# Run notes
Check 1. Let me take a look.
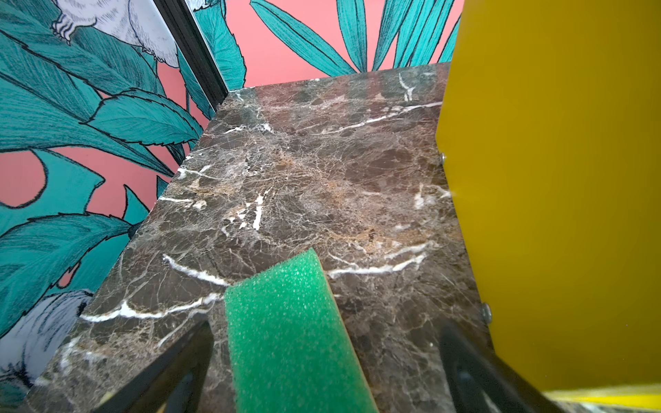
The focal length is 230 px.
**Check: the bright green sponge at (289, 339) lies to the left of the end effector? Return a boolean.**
true

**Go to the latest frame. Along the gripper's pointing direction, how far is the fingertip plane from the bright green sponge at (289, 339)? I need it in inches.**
Looks like 1.0 inches.

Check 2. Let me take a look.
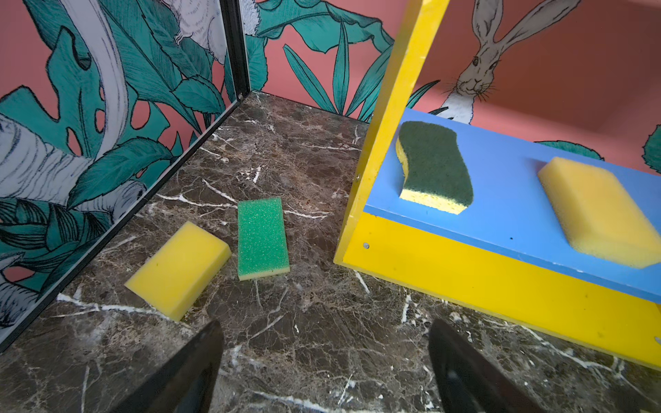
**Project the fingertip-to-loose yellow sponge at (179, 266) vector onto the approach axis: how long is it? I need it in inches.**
Roughly 6.5 inches ahead of the tips.

